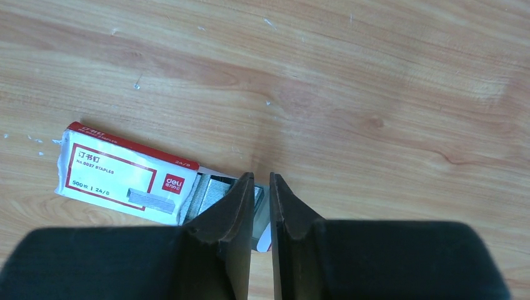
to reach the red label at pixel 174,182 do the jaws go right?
no
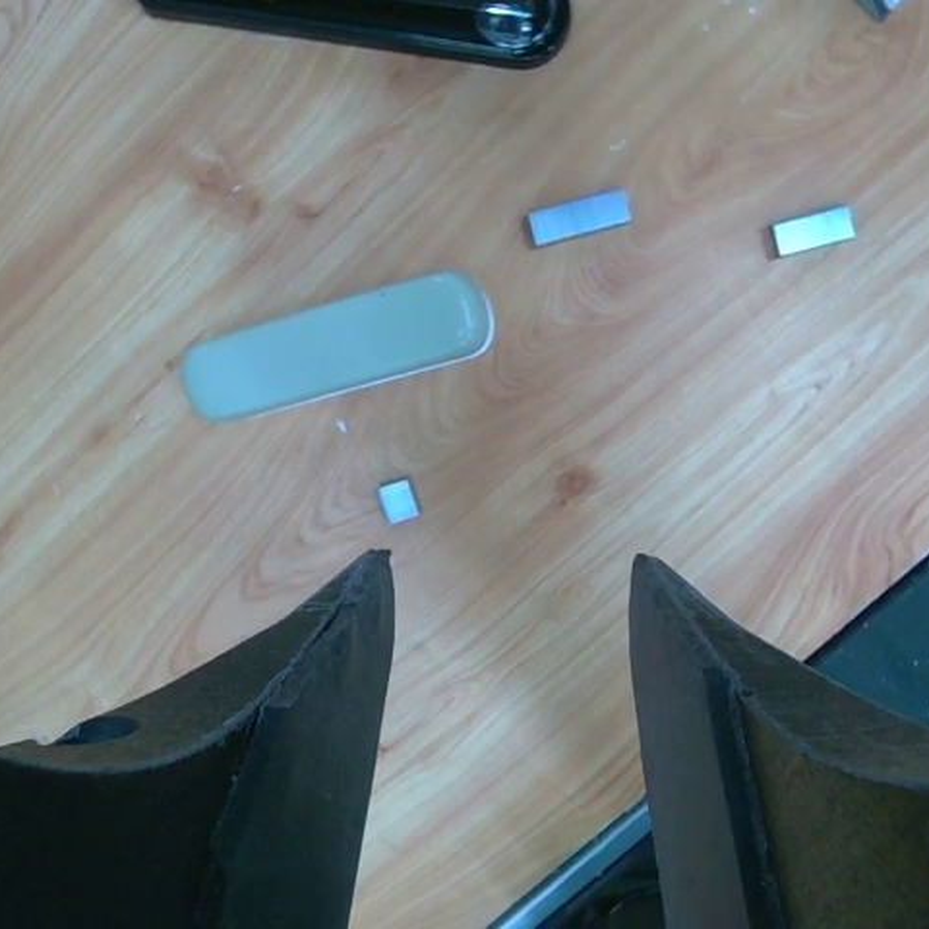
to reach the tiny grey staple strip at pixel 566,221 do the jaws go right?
yes
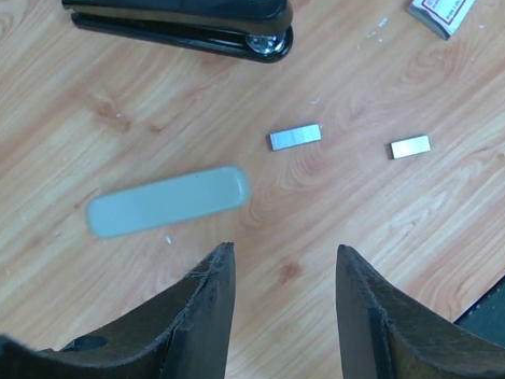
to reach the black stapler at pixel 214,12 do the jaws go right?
no
